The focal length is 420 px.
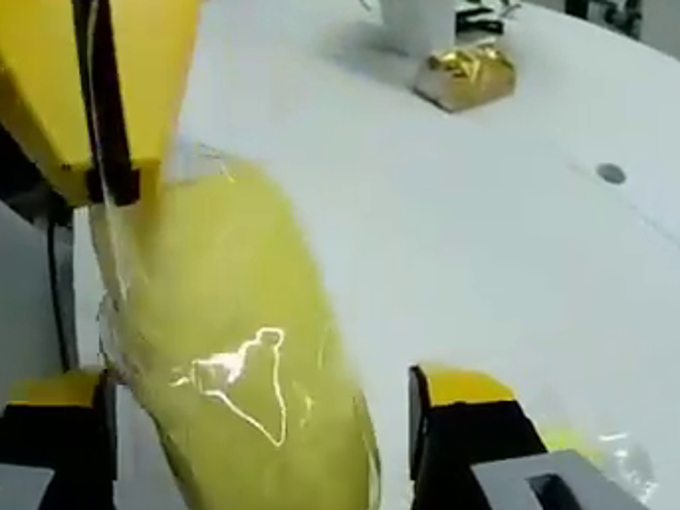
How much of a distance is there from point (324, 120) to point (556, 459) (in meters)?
0.564

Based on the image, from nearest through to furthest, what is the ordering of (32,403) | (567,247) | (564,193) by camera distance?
1. (32,403)
2. (567,247)
3. (564,193)

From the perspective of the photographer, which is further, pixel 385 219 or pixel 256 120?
pixel 256 120

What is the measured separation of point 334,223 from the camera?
1.406 feet

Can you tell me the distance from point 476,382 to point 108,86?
10.8 cm

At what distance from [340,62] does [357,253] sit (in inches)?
19.34

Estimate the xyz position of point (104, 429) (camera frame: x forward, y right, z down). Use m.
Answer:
(0.076, -0.049, 0.041)

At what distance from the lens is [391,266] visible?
0.379 meters

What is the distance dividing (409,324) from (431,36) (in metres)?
0.552

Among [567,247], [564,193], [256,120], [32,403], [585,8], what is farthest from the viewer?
[585,8]

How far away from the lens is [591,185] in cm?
42.1

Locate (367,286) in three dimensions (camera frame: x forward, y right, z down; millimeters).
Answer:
(367, 25, 28)

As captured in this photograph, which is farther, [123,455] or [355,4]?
[355,4]

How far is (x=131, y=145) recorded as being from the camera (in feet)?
0.143

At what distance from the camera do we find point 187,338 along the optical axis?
6.1 centimetres

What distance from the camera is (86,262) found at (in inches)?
16.43

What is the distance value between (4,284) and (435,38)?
29.28 inches

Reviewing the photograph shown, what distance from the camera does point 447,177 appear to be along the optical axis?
0.459 m

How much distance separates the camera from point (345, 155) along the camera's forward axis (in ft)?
1.673

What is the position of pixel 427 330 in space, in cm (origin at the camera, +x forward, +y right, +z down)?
(32.9, 7.1, 6.1)

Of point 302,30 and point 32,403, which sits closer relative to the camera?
point 32,403

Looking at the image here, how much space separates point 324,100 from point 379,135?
0.481 feet

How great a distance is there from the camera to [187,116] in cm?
65.2
